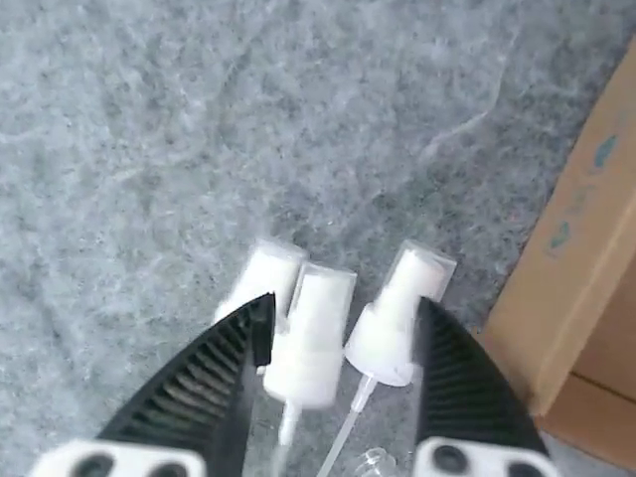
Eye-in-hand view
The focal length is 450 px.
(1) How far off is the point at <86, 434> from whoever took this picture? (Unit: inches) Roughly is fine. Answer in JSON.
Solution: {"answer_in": 8}
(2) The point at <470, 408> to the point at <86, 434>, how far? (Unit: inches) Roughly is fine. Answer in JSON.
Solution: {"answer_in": 7}
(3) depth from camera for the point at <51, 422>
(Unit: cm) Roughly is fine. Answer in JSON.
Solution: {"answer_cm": 21}
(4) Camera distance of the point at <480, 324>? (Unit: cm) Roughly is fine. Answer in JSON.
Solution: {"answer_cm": 17}
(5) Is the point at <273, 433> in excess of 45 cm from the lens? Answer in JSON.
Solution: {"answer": false}
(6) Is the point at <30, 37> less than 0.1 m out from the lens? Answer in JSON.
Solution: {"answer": false}
